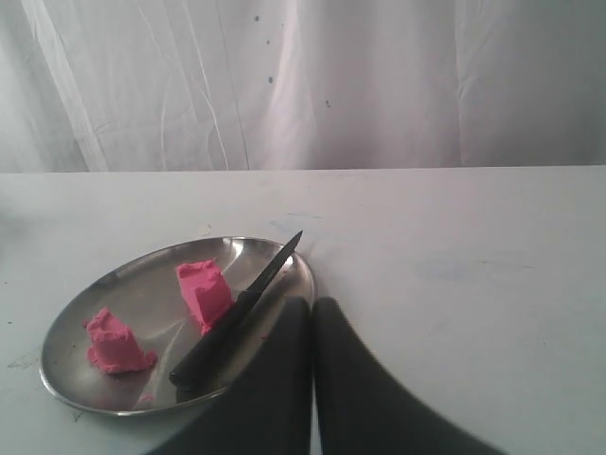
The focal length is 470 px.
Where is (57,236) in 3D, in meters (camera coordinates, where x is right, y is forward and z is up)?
(-0.328, 0.632, -0.043)

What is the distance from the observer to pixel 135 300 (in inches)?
17.50

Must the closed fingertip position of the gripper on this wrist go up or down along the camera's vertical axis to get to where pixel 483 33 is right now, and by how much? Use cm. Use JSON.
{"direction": "up", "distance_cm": 25.5}

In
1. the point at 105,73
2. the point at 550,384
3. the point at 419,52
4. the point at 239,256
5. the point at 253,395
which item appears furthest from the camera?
the point at 105,73

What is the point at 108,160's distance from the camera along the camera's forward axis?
960 millimetres

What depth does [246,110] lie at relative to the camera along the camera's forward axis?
2.607ft

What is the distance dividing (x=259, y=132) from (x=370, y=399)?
758mm

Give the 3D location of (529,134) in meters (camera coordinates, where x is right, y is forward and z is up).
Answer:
(0.320, 0.659, 0.098)

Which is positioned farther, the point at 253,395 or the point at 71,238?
the point at 71,238

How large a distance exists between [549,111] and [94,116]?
78.9cm

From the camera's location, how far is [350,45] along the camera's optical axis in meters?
0.68

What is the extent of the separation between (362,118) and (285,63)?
14.6cm

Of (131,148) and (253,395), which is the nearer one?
(253,395)

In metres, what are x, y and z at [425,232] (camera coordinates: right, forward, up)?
(0.139, 0.524, -0.032)

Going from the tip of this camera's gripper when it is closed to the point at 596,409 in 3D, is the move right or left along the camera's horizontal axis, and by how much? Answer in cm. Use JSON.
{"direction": "right", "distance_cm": 18.9}

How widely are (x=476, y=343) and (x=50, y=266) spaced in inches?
18.70

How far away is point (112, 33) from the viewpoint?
0.81 m

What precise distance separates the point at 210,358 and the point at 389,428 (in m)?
0.32

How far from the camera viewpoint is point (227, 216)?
0.62 m

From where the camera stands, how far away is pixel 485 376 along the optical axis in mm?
337

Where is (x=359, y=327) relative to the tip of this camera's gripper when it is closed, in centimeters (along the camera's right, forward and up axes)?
(5.0, 28.2, -7.4)

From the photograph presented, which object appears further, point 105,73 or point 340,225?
point 105,73

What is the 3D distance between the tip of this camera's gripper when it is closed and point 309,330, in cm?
3.2

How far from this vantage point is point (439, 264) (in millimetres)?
466

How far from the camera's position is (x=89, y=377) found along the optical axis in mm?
372

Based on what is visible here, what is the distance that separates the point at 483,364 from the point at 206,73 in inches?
24.64

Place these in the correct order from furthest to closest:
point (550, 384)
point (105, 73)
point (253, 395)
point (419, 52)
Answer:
point (105, 73), point (419, 52), point (550, 384), point (253, 395)
